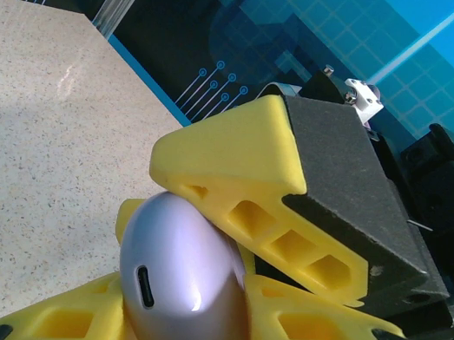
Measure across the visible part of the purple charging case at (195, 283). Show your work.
Physical span ≈ 3.1 cm
Edge pixels: (122, 289), (243, 280)
Apparent span = √((243 − 122)² + (289 − 280)²) = 121 px
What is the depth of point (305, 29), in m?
0.63
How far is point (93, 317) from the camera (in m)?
0.07
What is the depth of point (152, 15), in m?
0.75
